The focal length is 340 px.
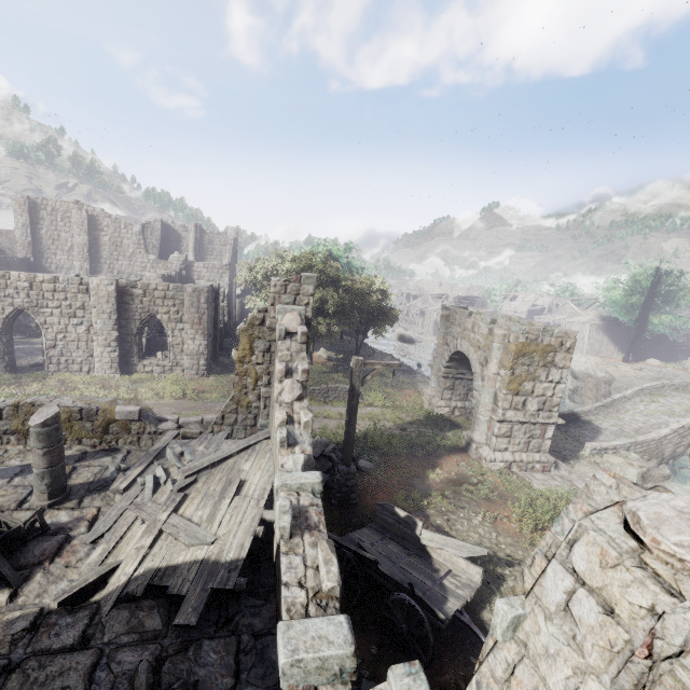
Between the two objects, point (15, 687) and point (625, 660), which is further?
point (15, 687)

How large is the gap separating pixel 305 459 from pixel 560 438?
1799 centimetres

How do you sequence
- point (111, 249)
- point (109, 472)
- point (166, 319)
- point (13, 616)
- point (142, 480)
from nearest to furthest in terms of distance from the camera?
point (13, 616), point (142, 480), point (109, 472), point (166, 319), point (111, 249)

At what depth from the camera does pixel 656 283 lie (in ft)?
139

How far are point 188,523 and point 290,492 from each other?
2.94m

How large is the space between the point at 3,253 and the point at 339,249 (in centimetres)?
3458

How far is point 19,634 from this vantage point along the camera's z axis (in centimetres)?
530

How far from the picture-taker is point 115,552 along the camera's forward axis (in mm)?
6793

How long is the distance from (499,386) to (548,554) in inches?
505

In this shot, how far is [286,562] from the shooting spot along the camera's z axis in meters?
4.61

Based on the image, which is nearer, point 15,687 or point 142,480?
point 15,687

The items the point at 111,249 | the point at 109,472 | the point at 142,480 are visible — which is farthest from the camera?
the point at 111,249

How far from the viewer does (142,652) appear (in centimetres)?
522

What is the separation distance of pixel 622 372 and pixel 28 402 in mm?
49347

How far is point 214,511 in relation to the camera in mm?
7395

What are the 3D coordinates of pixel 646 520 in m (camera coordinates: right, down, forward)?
(1.59, 0.92, 1.82)

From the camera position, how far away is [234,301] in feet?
163

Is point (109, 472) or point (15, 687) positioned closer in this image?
point (15, 687)

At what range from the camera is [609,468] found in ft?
53.7

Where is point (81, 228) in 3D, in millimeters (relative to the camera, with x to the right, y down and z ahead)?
(-27148, -12047, 35531)

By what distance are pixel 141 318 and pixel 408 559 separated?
65.9ft

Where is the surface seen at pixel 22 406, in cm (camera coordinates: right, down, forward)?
(-915, 176, 978)

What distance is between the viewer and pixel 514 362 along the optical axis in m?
13.5
